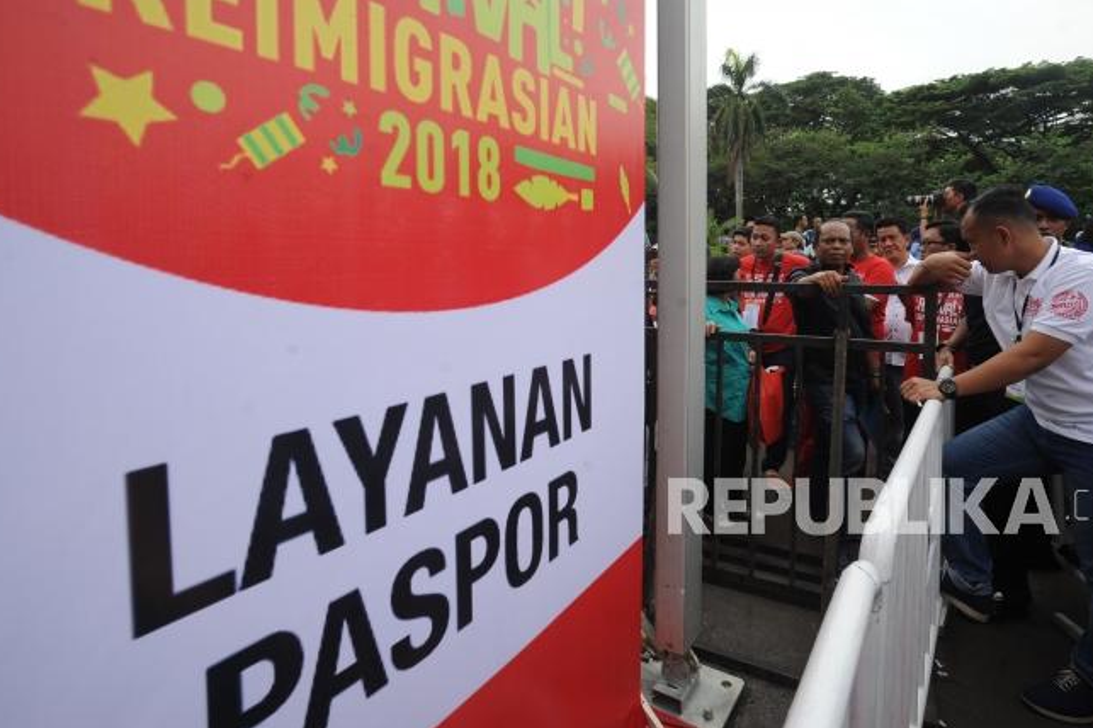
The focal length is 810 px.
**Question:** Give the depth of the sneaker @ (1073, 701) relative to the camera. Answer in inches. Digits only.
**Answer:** 83.6

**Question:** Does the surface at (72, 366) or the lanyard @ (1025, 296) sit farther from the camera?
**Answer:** lanyard @ (1025, 296)

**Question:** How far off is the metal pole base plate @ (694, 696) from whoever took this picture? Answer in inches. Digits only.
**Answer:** 82.8

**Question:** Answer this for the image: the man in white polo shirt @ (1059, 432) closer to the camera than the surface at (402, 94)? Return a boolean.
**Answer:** false

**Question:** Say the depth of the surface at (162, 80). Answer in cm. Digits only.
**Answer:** 85.4

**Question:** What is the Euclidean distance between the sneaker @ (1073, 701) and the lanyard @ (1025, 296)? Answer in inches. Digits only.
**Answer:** 41.8

